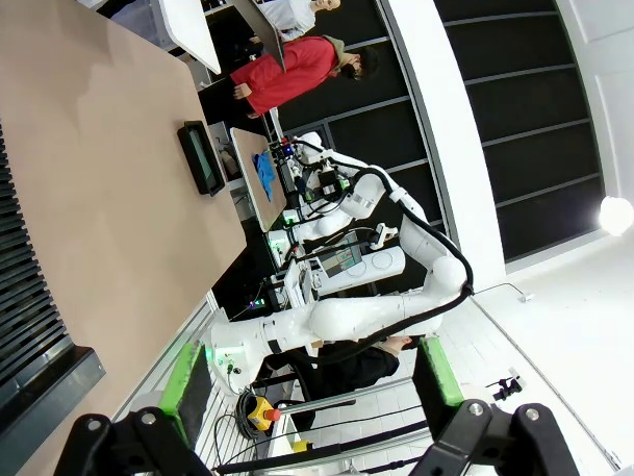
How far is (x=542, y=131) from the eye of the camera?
177.98 inches

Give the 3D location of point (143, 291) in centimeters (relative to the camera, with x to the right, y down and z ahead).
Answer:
(-25.5, 7.7, 51.0)

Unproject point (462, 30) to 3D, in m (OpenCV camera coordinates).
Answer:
(1.937, -2.758, 4.240)

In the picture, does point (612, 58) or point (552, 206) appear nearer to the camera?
point (612, 58)

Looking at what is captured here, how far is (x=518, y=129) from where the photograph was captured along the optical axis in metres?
4.540

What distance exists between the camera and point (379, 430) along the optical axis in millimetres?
3269

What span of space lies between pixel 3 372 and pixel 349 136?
4821 millimetres

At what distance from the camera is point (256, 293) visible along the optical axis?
2.175m

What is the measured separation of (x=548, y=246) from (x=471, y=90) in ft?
8.424

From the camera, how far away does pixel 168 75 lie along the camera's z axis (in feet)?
2.749

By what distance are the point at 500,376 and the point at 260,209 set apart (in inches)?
108.66

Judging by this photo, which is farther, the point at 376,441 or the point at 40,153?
the point at 376,441

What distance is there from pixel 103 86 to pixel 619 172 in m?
6.118

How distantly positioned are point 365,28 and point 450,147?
1.882 meters

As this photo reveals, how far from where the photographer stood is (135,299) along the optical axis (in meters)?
0.484

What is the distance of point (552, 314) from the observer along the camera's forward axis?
3685 millimetres

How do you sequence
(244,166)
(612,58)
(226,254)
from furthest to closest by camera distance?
(612,58) → (244,166) → (226,254)

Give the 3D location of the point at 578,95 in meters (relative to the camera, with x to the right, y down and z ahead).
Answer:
(3.873, -2.128, 4.366)

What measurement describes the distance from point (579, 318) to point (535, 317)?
0.544 metres

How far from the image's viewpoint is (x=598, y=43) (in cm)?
368.1

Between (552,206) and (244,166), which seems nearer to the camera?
(244,166)

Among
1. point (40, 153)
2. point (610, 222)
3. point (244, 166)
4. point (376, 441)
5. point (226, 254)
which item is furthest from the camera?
point (610, 222)

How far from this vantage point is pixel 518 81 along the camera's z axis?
172.22 inches
